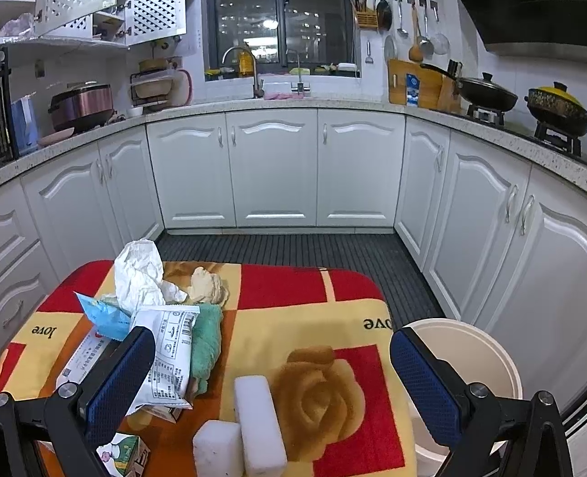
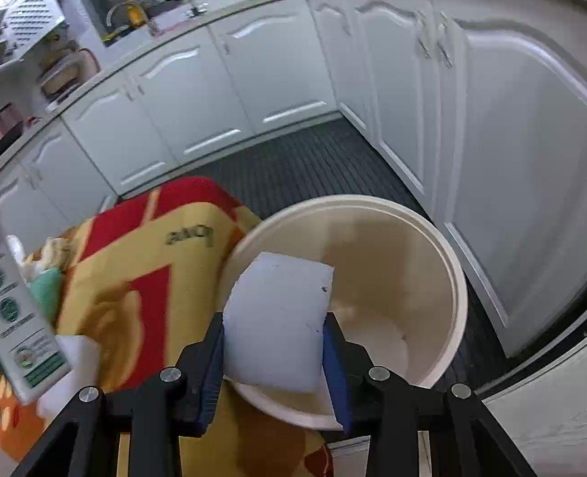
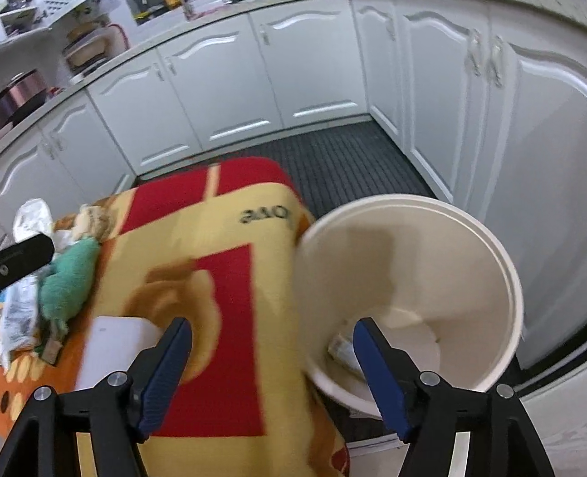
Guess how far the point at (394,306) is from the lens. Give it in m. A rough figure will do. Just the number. 0.5
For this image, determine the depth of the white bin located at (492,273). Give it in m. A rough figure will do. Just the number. 0.3
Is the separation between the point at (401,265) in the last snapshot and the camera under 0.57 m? Yep
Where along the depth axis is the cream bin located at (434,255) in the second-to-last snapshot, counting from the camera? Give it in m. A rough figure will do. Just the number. 0.3
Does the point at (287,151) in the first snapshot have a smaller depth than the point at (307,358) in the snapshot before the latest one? Nope
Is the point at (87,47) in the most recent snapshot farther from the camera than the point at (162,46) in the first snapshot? Nope
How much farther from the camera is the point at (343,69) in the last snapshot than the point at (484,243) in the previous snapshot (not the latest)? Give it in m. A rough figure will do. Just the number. 0.7
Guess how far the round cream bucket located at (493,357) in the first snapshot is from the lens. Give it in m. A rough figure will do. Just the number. 0.4
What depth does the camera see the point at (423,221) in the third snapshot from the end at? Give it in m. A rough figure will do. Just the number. 1.2
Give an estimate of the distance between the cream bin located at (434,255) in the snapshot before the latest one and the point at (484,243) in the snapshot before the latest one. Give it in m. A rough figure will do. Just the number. 0.4
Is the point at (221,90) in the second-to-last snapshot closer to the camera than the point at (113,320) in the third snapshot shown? Nope
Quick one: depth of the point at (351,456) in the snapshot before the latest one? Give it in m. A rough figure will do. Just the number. 0.5
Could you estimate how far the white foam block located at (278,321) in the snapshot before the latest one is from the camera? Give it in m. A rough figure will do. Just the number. 0.1
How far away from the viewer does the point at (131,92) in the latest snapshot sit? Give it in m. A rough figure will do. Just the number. 1.1
